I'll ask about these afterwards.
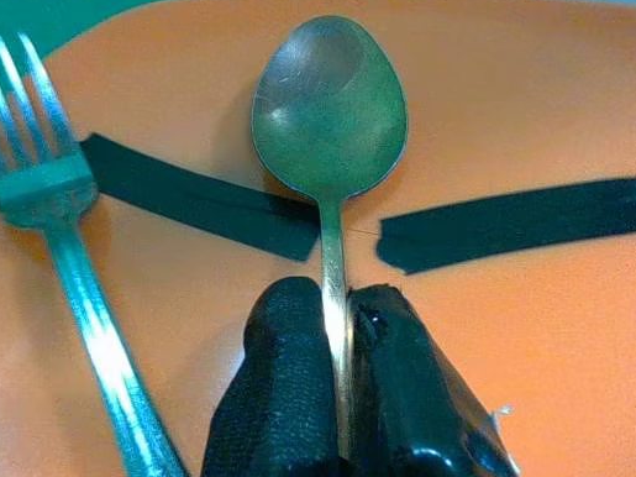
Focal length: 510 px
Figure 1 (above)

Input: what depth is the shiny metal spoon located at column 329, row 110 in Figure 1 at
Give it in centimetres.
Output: The shiny metal spoon located at column 329, row 110 in Figure 1 sits about 12.0 cm away.
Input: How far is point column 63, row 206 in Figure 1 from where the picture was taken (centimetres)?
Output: Point column 63, row 206 in Figure 1 sits about 11.6 cm away.
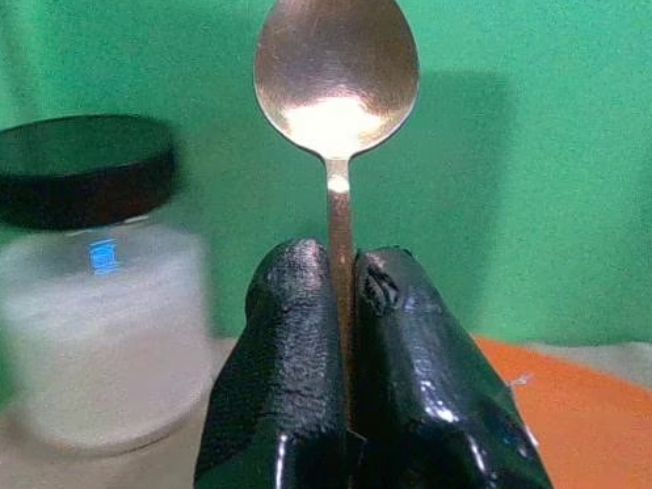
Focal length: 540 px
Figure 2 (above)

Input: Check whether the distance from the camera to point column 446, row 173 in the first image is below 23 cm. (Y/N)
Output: Y
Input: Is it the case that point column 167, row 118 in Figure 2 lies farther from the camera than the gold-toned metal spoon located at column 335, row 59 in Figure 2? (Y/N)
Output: Y
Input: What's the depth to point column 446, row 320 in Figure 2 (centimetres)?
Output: 7.1 cm or so.
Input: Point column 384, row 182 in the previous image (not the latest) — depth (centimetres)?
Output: Roughly 12.9 cm.
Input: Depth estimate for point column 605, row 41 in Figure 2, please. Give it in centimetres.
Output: 27.8 cm, roughly.
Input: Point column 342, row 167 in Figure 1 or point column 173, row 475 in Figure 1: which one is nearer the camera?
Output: Point column 173, row 475 in Figure 1 is nearer the lens.
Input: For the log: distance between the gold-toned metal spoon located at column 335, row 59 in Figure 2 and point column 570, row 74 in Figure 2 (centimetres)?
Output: I'd say 21.3 cm.
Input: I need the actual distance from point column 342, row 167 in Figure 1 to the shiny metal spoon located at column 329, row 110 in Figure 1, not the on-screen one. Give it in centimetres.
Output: Approximately 1.4 cm.
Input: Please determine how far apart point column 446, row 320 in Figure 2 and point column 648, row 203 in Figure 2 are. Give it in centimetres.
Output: Roughly 30.5 cm.
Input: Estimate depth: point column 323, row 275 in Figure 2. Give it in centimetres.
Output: Its depth is about 8.3 cm.
